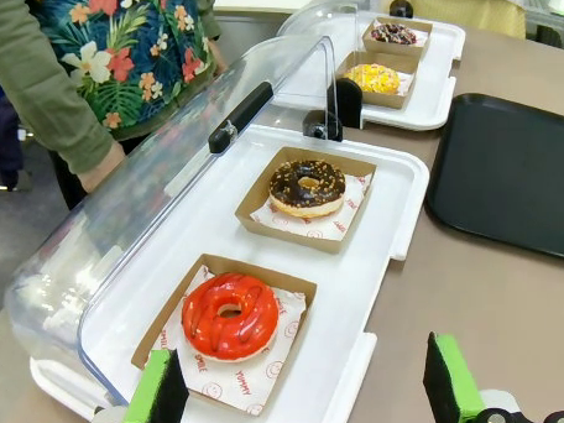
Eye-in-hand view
In this photo, of pixel (397, 265) and the black tray near (523, 182), the one closer to the camera is pixel (397, 265).
In this photo, of the chocolate donut near (308, 187) and pixel (485, 294), the one closer to the camera is pixel (485, 294).
In this photo, of pixel (264, 30) and pixel (85, 256), the one closer to the camera is pixel (85, 256).
In this photo, of pixel (515, 189) and pixel (40, 240), the one closer to the camera is pixel (515, 189).
Pixel (298, 64) appears at a camera distance of 43.9 cm.
A string stretched from the chocolate donut near (308, 187) to the black tray near (523, 182) would measure 30.8 cm.
